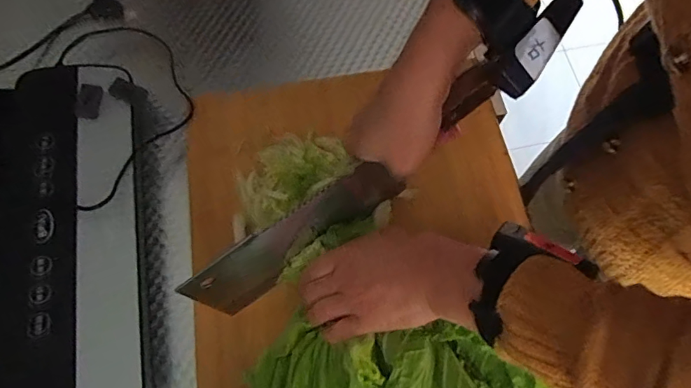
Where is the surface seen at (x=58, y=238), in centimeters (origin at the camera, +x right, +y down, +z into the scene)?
(-25.4, 4.0, 41.2)

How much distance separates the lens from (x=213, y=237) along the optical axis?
1.516ft

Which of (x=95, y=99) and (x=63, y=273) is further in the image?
(x=95, y=99)

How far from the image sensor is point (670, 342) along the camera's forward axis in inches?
8.25

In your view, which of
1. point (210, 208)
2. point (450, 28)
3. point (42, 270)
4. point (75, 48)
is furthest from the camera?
point (75, 48)

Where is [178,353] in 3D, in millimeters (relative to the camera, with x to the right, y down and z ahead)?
(-152, 146, 424)

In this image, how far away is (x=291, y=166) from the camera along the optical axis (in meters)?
0.434

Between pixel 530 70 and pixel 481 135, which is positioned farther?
pixel 481 135

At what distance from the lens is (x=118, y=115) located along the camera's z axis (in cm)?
47.8

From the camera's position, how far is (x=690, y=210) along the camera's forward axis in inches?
10.40

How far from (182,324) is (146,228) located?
10.4cm

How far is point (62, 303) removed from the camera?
396mm

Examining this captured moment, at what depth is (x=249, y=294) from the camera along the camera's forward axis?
1.321ft

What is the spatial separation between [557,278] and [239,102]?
1.188 feet

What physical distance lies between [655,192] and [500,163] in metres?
0.191

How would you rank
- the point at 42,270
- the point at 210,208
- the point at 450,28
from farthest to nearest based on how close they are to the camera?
the point at 210,208 > the point at 42,270 > the point at 450,28

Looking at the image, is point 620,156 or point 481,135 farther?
point 481,135

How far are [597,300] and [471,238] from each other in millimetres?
216

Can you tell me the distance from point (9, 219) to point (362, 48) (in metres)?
0.395

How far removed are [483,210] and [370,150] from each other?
18.4 cm

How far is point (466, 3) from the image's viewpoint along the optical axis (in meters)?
0.277

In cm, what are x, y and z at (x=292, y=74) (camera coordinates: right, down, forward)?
(-6.0, -13.5, 52.5)

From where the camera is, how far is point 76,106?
46.1cm
